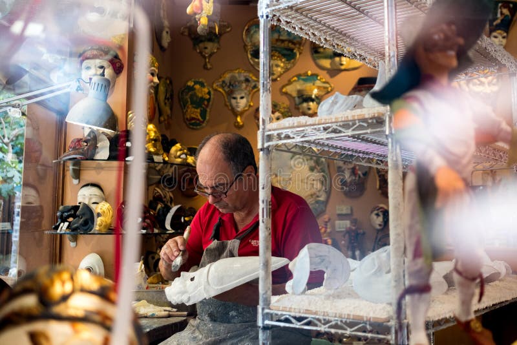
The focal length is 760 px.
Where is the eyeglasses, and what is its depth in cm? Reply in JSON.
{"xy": [218, 193], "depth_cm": 198.1}
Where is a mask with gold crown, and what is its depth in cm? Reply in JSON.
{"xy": [307, 92], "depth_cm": 351.0}
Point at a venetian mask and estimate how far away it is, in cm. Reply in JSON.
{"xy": [278, 48], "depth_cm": 354.9}
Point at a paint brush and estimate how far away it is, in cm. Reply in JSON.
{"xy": [180, 256], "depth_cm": 197.4}
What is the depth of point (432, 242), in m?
1.435
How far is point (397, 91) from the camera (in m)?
1.467
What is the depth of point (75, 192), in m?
2.511
